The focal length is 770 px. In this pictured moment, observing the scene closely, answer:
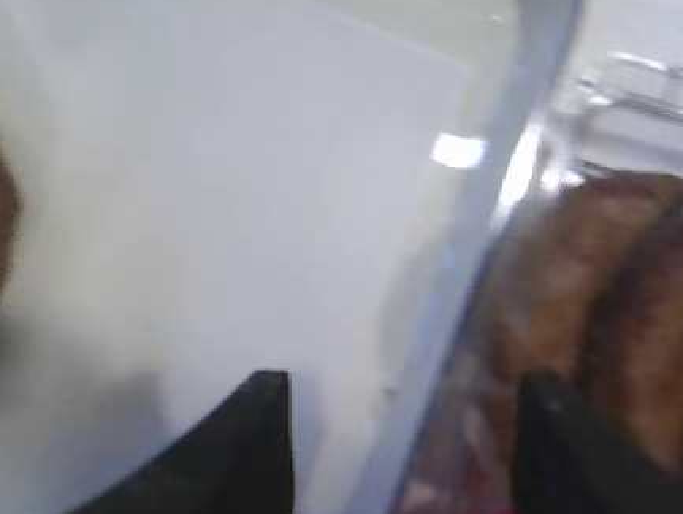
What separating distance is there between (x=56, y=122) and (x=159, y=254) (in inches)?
1.86

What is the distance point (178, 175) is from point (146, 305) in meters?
0.038

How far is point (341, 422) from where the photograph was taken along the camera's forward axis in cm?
22.5

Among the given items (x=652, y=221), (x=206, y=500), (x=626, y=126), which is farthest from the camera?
(x=626, y=126)

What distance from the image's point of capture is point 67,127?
0.230 m

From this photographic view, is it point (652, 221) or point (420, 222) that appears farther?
point (420, 222)

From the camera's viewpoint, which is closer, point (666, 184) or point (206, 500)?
point (206, 500)

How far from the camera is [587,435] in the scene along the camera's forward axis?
0.302 ft

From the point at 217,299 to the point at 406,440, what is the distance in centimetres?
6.8

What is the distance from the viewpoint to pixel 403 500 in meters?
0.189

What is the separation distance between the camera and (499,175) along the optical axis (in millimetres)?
207

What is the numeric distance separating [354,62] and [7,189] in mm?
99

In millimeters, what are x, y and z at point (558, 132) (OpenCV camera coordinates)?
(62, -36, 217)

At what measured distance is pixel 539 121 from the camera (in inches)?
8.03

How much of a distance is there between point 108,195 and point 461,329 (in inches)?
4.26

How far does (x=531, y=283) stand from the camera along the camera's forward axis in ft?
0.532

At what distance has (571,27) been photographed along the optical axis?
0.680 ft

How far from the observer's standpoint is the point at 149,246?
0.228 m

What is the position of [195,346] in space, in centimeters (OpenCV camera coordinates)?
(-4.2, 2.6, 22.7)

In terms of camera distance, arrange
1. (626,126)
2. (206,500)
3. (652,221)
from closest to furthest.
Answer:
(206,500), (652,221), (626,126)

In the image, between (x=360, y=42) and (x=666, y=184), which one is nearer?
(x=666, y=184)

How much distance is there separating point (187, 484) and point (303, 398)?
143 mm

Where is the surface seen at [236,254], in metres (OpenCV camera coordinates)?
(-0.030, -0.001, 0.227)
